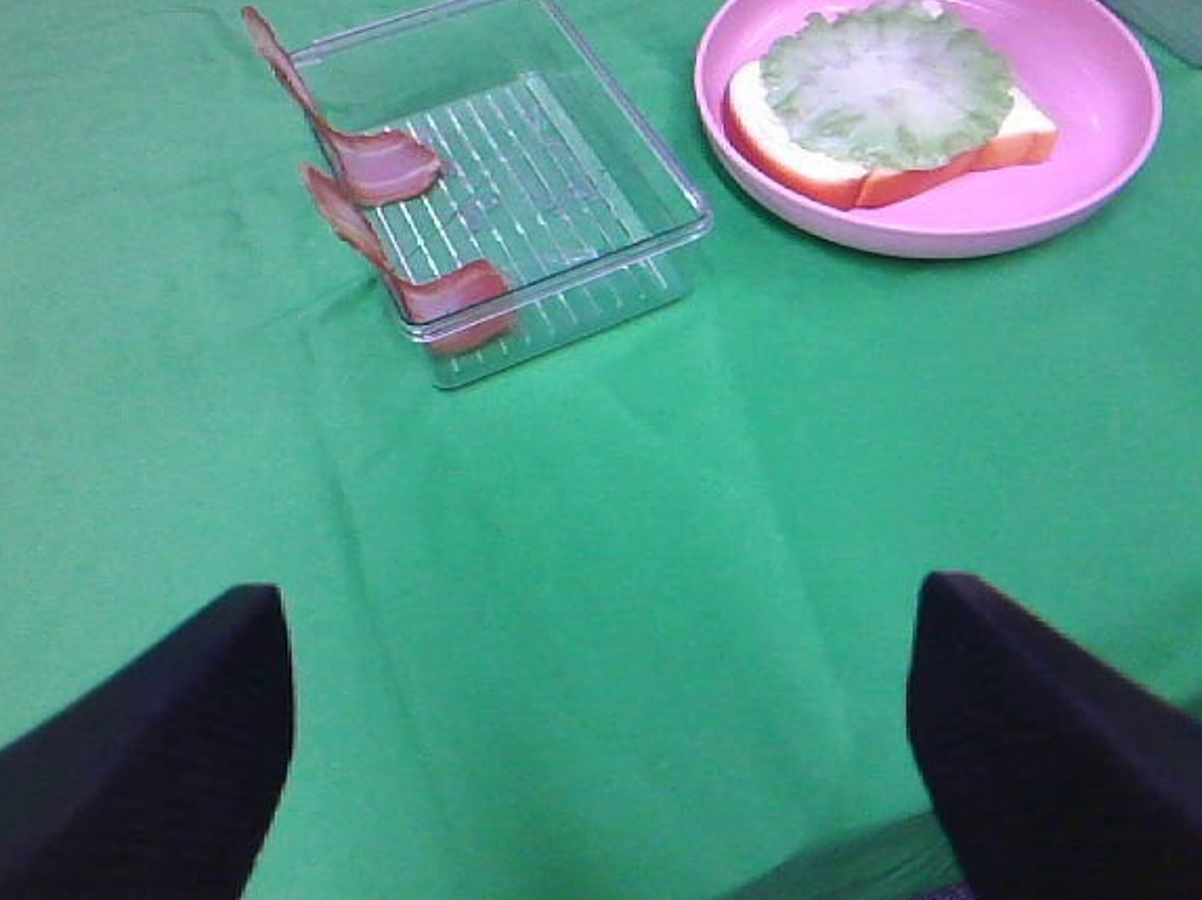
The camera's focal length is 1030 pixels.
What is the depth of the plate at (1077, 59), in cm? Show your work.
Physical span ≈ 20.8 cm
Edge pixels: (697, 98), (1161, 98)
Span in the image = 1161 - 697 = 464 px
Distance = focal length * physical span / span in the image = 1030 * 20.8 / 464 = 46.2 cm
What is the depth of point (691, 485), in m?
0.397
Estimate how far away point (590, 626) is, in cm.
36.6
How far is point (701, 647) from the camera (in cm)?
36.0
